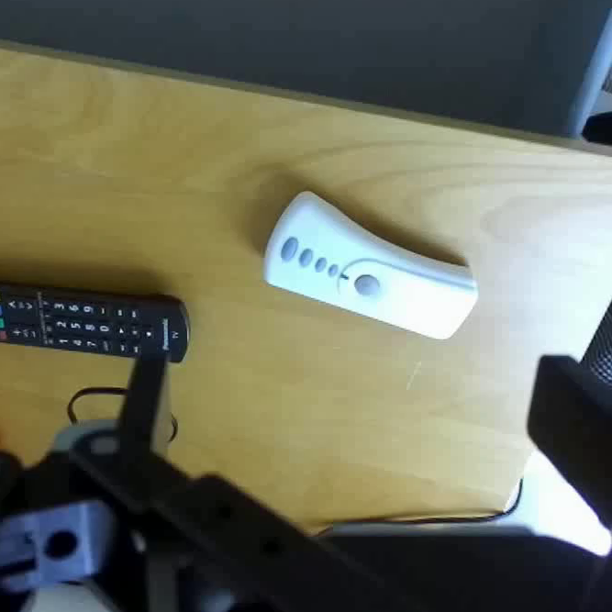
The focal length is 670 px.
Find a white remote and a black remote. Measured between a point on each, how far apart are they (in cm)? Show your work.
White remote: at (404, 282), depth ≈ 40.5 cm
Black remote: at (47, 317), depth ≈ 47.4 cm
Difference across the image ≈ 23.3 cm
Depth difference = 47.4 − 40.5 = 6.9 cm
Total distance = √(difference across the image² + depth difference²) = √(23.3² + 6.9²) = 24.3 cm
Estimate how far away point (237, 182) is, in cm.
42.6
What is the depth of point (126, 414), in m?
0.128
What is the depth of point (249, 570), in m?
0.080
